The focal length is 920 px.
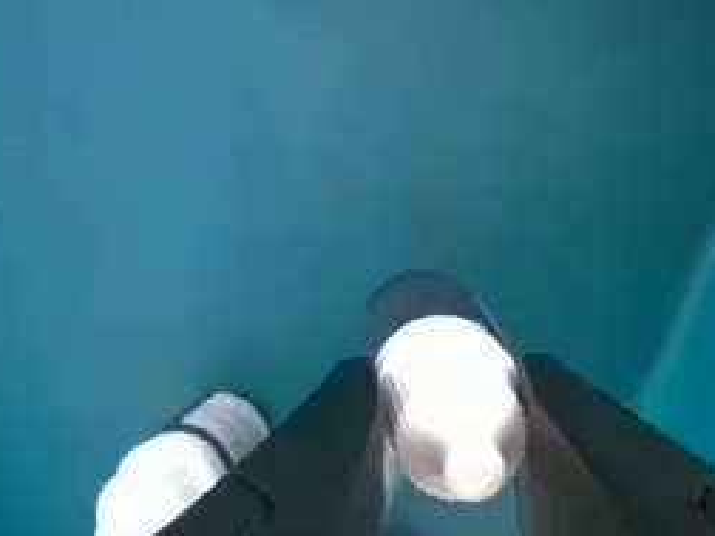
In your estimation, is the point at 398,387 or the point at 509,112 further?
the point at 509,112

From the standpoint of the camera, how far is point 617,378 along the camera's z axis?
164 millimetres

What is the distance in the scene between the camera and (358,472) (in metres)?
0.08

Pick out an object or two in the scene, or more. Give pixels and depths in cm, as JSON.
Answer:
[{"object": "white-capped bottle", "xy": [446, 406], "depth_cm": 9.5}]

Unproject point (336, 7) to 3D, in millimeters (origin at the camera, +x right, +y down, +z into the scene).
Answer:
(-4, -48, 168)

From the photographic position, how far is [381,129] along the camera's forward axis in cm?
16.9

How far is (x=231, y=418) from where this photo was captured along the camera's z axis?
16.9cm

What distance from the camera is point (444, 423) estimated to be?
0.308ft

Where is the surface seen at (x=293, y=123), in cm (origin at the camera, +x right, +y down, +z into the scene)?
(-1.2, -2.7, 17.2)

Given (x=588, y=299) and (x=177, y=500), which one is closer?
(x=177, y=500)

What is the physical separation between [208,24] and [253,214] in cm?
3.7

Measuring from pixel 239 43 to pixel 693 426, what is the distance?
10.5 centimetres

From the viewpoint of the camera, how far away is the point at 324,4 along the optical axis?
16.8 cm

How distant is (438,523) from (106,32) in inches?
4.47

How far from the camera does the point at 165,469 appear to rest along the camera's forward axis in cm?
14.5

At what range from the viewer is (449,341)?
10.1cm

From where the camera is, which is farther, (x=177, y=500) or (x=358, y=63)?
(x=358, y=63)

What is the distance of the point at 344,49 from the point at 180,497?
0.274ft
